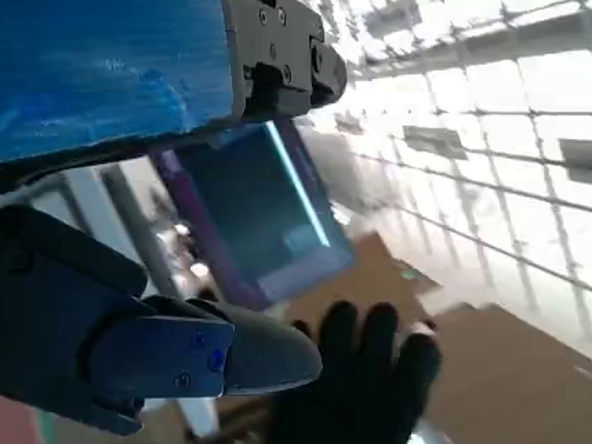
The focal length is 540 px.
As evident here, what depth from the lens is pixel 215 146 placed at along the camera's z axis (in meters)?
1.330

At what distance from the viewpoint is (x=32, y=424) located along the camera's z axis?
29.1 centimetres

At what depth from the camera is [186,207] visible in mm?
1349

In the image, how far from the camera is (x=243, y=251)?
140.1cm

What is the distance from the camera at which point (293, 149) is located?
1370mm

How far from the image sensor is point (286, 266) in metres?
1.433
